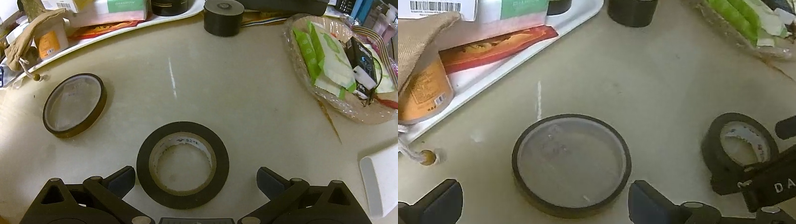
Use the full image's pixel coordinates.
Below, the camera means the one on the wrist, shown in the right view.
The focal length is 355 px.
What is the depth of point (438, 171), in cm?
25.1
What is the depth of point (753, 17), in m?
0.367
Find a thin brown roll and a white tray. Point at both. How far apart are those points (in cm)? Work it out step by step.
Thin brown roll: at (571, 166), depth ≈ 26.3 cm
White tray: at (587, 2), depth ≈ 40.6 cm
Gap across the image ≈ 17.0 cm
Depth gap = 40.6 - 26.3 = 14.3 cm
Distance = sqrt(gap across the image^2 + depth gap^2) = sqrt(17.0^2 + 14.3^2) = 22.2 cm
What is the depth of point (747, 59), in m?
0.382
